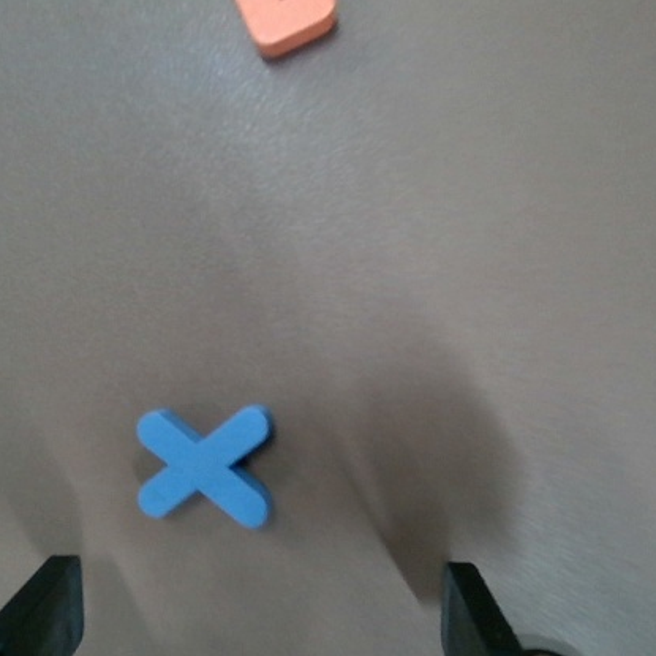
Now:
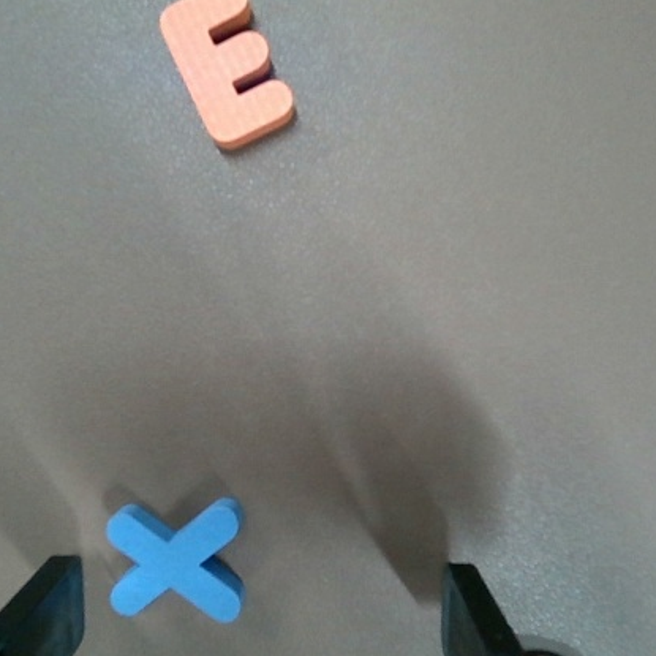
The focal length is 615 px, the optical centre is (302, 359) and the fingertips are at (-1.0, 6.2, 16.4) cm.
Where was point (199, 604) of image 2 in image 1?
[225, 507]
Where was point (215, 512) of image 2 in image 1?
[246, 416]
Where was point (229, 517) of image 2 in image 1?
[260, 421]
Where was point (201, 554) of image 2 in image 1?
[229, 455]
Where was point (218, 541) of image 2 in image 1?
[248, 443]
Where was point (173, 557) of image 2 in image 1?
[201, 458]
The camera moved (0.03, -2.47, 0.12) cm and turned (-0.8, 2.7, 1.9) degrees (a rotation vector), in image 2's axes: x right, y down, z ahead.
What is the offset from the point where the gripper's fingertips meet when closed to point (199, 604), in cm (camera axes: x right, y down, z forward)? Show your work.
In image 1: (225, 507)
Lens distortion: small
With the camera's turn undone = (225, 507) rotated by (0.8, -2.7, -1.9) degrees = (201, 502)
Disparity in y = 502 - 604 = -102 px
Pixels from centre = 502 - 359 = 143 px
Depth = (focal length · move down - pixels from centre · move ahead) / disparity = (615 · (-2.47) - 143 · 0.12) / (-102) = (-1519.05 - 17.16) / (-102) = -1536.21 / (-102) = 15.1 cm
Right of the camera = (x - centre x) · depth / focal length = (199 - 302) · 15.1 / 615 = -2.5 cm
Down from the camera = (y - centre y) · depth / focal length = (604 - 359) · 15.1 / 615 = 6.0 cm
Offset = (right, down, depth) - fingertips = (-2.5, 6.0, 15.1) - (-1.0, 6.2, 16.4) = (-1.5, -0.2, -1.3) cm
If I closed now, would that point be between the fingertips? yes
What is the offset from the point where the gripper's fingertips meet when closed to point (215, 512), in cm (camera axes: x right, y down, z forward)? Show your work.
In image 1: (246, 416)
Lens distortion: small
With the camera's turn undone = (246, 416) rotated by (0.8, -2.7, -1.9) degrees = (219, 410)
Disparity in y = 410 - 512 = -102 px
Pixels from centre = 410 - 359 = 51 px
Depth = (focal length · move down - pixels from centre · move ahead) / disparity = (615 · (-2.47) - 51 · 0.12) / (-102) = (-1519.05 - 6.12) / (-102) = -1525.17 / (-102) = 15.0 cm
Right of the camera = (x - centre x) · depth / focal length = (215 - 302) · 15.0 / 615 = -2.1 cm
Down from the camera = (y - centre y) · depth / focal length = (512 - 359) · 15.0 / 615 = 3.7 cm
Offset = (right, down, depth) - fingertips = (-2.1, 3.7, 15.0) - (-1.0, 6.2, 16.4) = (-1.1, -2.5, -1.4) cm
If I closed now, would that point be between the fingertips? no
